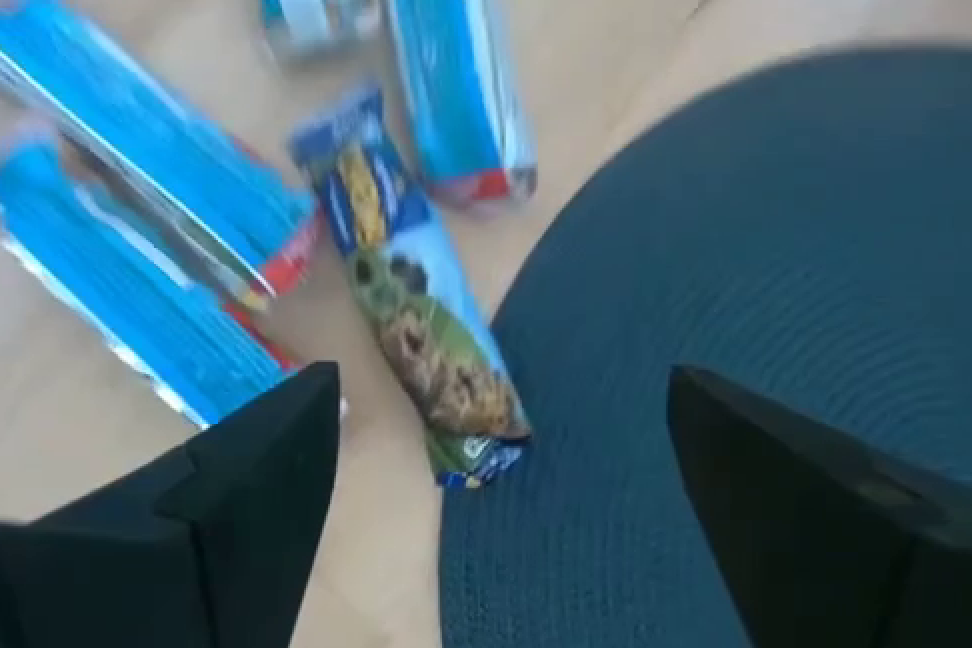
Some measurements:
**Question:** What forward advance puts the fingertips level with the wrapper located at x=409, y=283? Measure in centimeters. Roughly is fine.
**Answer:** 9 centimetres

**Question:** Side offset from my fingertips to the wrapper located at x=409, y=283? Measure in centimeters. Roughly is fine.
**Answer:** 2 centimetres to the left

